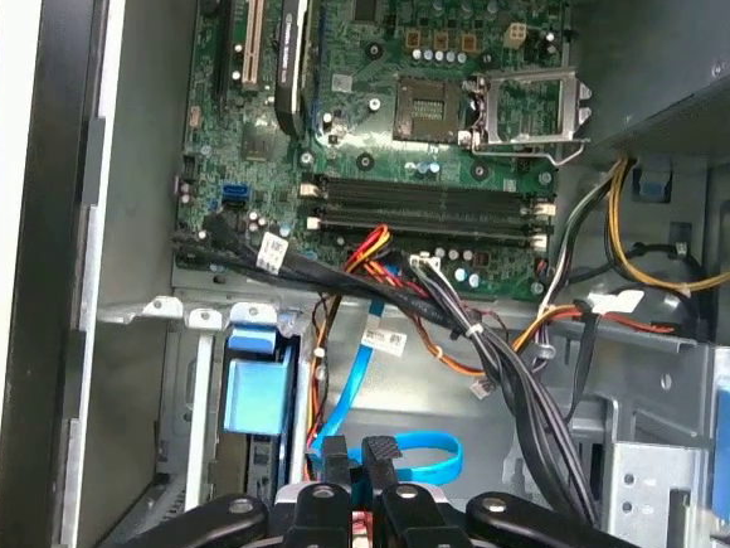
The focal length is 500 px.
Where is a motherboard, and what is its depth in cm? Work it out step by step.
Position in the image: (340, 111)
Opposite edges: (189, 105), (557, 131)
Size in the image = sqrt((557 - 189)^2 + (131 - 105)^2) = 369 px
Real size: about 24.0 cm
Depth = focal length * real size / size in the image = 500 * 24.0 / 369 = 32.5 cm
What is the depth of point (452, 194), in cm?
31.9
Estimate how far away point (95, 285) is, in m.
0.18
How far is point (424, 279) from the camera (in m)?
0.28
